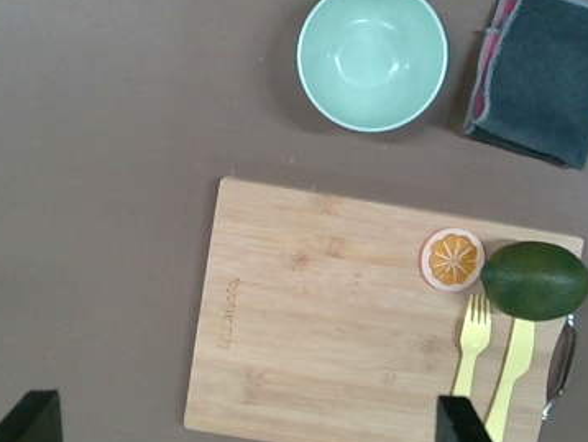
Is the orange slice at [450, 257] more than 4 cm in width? yes
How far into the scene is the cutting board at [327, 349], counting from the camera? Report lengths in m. 0.579
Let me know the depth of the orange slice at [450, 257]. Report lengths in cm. 56.3
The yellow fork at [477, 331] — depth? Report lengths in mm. 567
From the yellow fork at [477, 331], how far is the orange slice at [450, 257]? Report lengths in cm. 7.1
